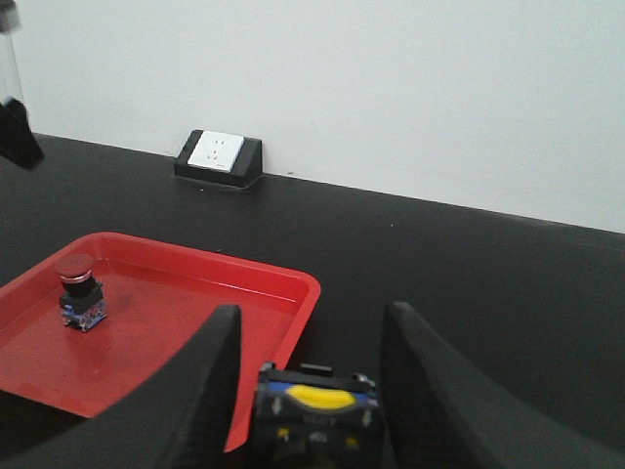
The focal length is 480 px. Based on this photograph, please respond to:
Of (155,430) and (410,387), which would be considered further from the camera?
(410,387)

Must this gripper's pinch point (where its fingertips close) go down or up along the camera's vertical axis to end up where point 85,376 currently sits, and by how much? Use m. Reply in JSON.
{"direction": "down", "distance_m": 0.121}

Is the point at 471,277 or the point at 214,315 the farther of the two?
the point at 471,277

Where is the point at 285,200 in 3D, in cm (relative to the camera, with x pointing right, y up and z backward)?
(-4.4, 3.4, -85.5)

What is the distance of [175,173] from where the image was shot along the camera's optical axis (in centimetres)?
92.6

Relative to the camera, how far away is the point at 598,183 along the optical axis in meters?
0.80

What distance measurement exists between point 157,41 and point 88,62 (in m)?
0.17

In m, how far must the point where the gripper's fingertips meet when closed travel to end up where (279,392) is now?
0.02

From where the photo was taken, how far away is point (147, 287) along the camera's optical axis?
0.60 metres

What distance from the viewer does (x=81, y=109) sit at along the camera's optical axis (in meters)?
1.04

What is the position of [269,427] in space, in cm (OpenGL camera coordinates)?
(-0.8, -4.3, -10.0)

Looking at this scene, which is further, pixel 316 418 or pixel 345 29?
pixel 345 29

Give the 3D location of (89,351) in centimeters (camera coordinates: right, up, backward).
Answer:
(-22.6, -13.5, -49.9)

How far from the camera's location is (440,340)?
9.6 cm

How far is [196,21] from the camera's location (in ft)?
2.88

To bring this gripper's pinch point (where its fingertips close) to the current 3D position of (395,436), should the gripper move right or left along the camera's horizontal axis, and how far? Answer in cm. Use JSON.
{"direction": "right", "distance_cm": 1.9}

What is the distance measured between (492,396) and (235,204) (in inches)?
30.24

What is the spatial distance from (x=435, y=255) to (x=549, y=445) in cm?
66.8

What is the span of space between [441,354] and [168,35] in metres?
0.94

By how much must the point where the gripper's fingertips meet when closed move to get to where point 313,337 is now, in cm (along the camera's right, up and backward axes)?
(0.4, -10.1, -41.7)

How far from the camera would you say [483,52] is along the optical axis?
76.2 centimetres

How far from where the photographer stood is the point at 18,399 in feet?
1.46

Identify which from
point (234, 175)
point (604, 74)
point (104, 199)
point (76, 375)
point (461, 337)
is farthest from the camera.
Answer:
point (234, 175)

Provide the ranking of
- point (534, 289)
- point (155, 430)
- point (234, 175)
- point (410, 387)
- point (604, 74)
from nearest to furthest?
point (155, 430) < point (410, 387) < point (534, 289) < point (604, 74) < point (234, 175)

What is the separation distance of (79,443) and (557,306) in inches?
26.02

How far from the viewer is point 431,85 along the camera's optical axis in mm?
806

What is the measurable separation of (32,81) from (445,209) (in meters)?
0.90
